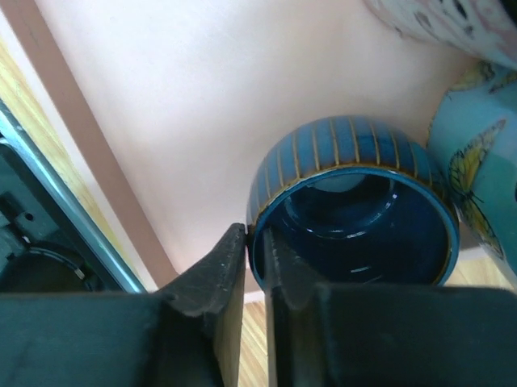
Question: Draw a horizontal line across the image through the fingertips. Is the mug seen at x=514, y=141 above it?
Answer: yes

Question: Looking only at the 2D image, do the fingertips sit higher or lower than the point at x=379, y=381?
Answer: higher

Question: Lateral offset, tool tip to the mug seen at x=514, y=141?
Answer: right by 7.9 centimetres

